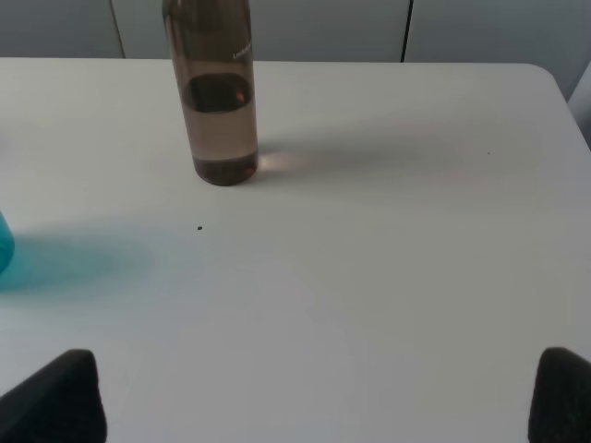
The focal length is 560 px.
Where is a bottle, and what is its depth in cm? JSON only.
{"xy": [208, 31], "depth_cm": 39.0}
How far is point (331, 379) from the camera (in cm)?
38.2
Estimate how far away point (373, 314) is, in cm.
41.7
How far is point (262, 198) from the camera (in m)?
0.490
